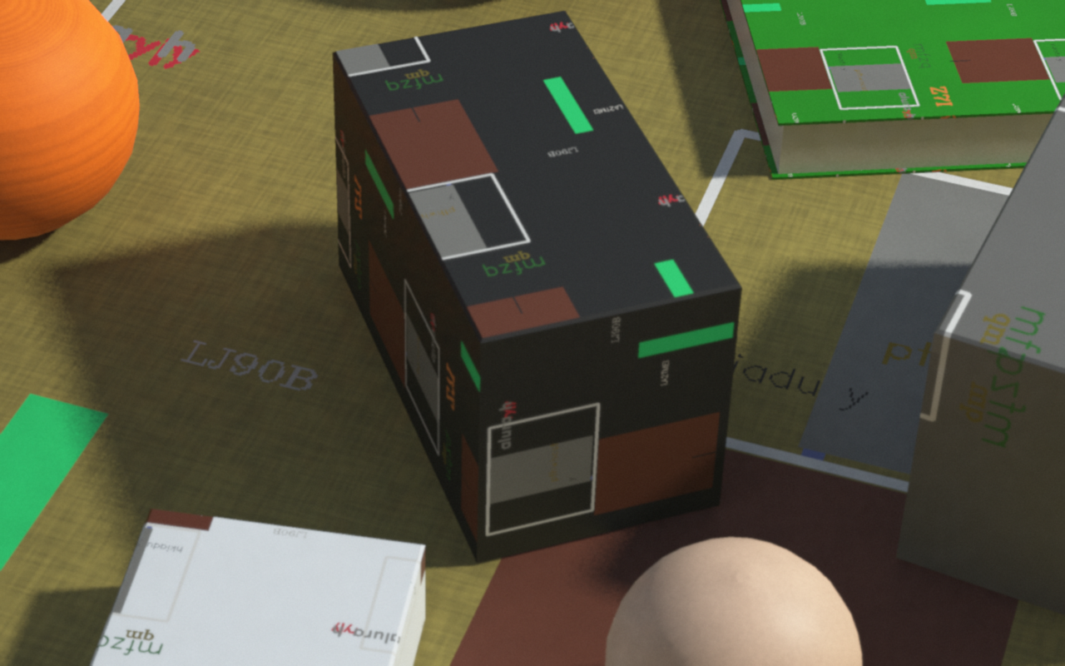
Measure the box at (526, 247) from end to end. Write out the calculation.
True size ≈ 14.0 cm
Edges: (428, 35), (653, 520)
Size in the image = √((653 - 428)² + (520 - 35)²) = 535 px
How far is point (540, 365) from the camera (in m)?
0.595
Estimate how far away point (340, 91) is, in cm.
66.8
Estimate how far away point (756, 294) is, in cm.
71.2
